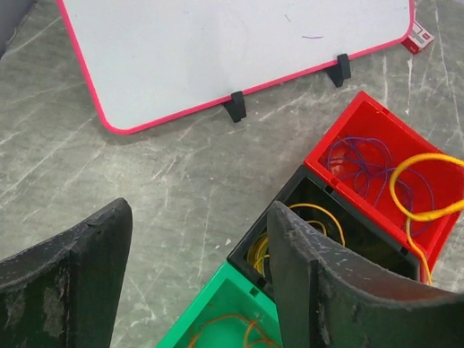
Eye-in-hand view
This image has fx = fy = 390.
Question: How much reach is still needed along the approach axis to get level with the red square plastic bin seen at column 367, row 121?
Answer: 227 millimeters.

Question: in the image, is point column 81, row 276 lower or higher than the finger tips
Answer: Lower.

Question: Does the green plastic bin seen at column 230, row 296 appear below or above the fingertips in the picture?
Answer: Below.

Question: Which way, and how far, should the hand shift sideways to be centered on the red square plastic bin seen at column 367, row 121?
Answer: Right: 175 millimeters.

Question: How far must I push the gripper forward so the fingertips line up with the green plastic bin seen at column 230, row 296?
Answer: 46 millimeters.

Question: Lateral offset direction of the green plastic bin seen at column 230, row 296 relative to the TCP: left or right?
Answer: Right.

